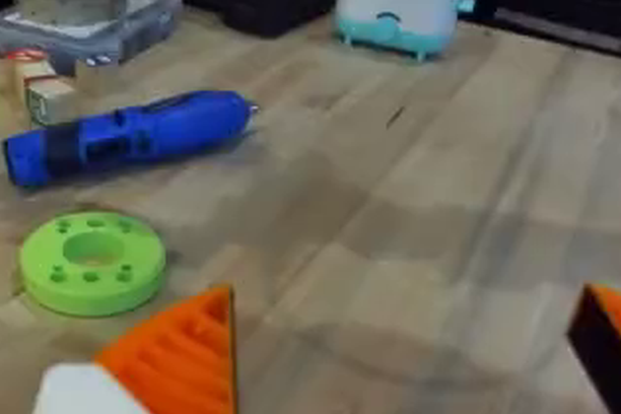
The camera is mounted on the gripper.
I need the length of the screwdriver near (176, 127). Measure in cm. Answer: 20.0 centimetres.
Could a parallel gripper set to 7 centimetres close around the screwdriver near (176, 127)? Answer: Yep.
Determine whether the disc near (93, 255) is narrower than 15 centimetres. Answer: Yep.
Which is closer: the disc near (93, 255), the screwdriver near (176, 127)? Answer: The disc.
